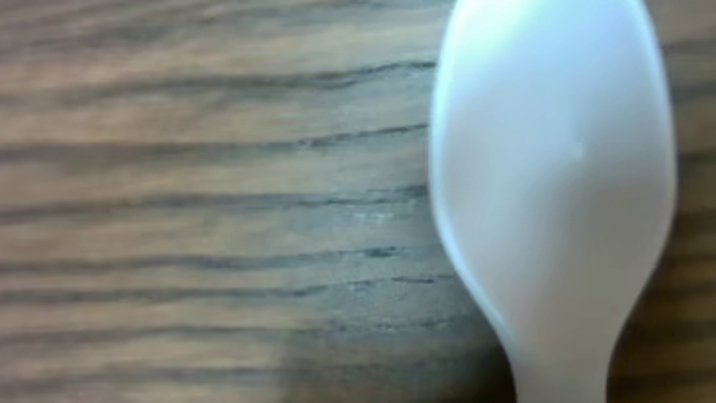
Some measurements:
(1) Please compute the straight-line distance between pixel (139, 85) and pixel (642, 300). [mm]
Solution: 82 mm
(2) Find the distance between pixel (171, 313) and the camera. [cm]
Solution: 10.5 cm
